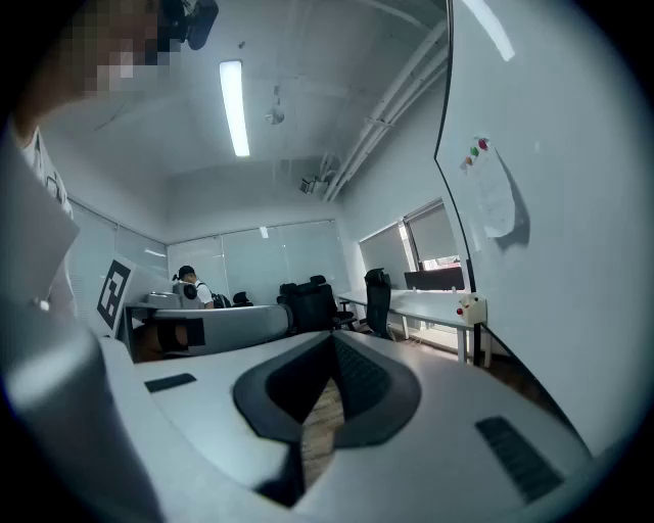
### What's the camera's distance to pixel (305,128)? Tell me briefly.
2.11 m from the camera.

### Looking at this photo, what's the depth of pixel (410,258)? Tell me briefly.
2.10 m or so.

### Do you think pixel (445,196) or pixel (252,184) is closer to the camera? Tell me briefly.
Pixel (445,196), I think.

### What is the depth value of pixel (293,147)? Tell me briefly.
Roughly 2.51 m from the viewpoint.

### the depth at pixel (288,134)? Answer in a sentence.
It's roughly 2.18 m from the lens.

